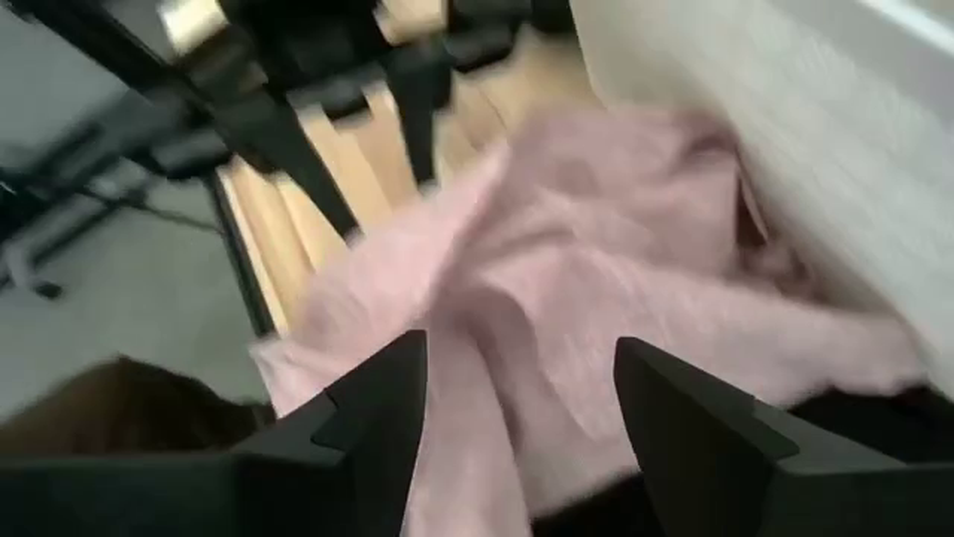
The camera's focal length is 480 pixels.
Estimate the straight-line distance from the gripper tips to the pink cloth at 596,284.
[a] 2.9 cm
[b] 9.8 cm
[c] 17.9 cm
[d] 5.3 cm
[b] 9.8 cm
